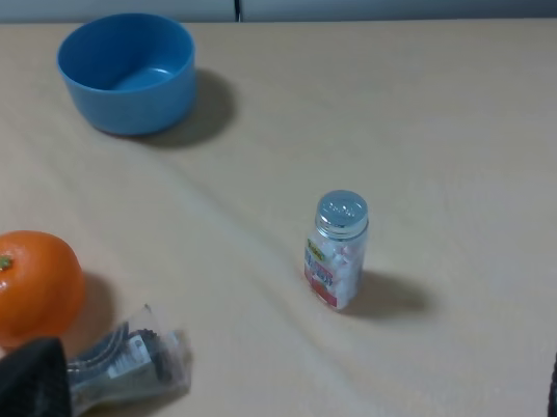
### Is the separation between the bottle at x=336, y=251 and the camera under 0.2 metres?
no

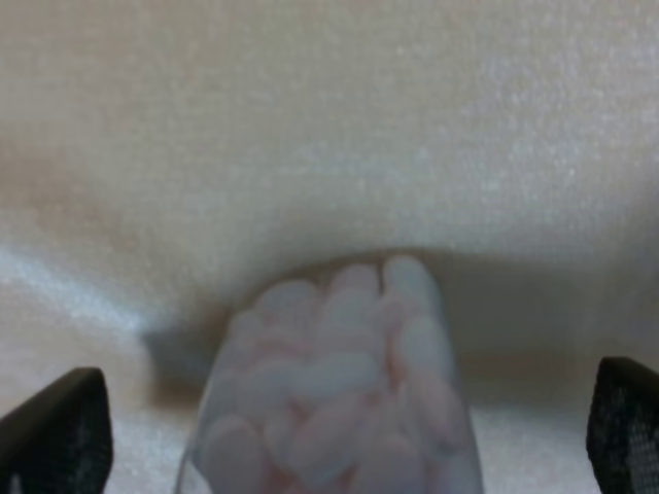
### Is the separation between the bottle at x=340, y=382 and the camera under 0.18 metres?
yes

